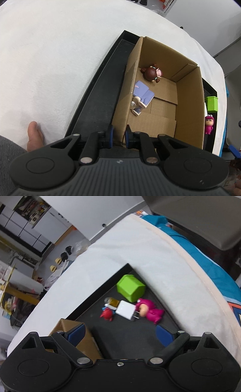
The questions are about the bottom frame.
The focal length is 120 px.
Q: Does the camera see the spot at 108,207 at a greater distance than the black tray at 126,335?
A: Yes.
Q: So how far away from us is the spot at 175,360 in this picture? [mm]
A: About 53 mm from the camera.
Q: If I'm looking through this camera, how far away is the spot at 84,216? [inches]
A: Maybe 42.7 in.
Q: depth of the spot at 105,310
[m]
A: 0.299 m.
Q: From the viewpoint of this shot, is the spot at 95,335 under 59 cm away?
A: Yes.
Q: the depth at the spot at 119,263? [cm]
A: Roughly 36.9 cm.
